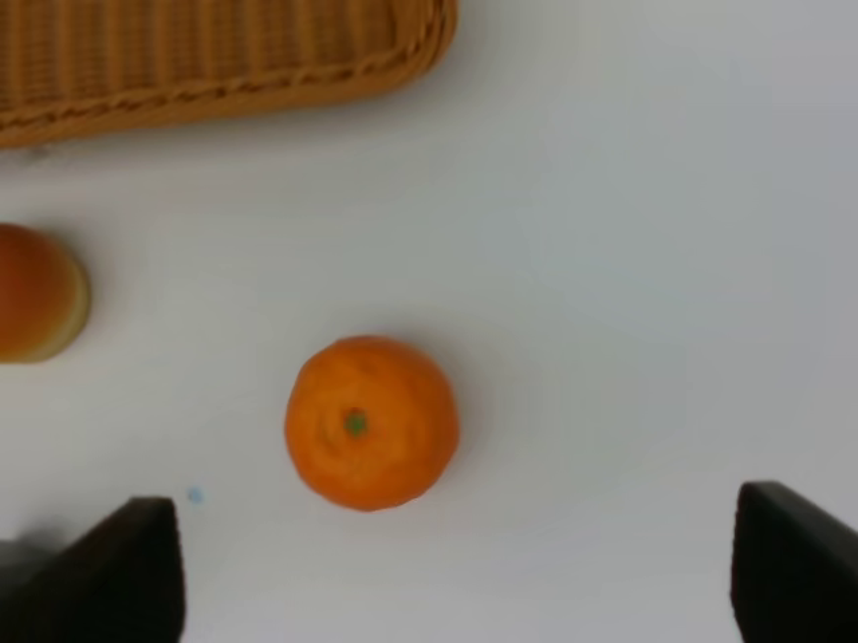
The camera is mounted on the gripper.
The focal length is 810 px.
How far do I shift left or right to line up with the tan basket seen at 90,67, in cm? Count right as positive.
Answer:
-17
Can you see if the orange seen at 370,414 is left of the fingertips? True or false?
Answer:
True.
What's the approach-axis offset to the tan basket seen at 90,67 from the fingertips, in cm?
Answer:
31
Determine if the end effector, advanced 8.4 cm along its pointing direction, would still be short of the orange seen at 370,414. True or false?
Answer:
True.
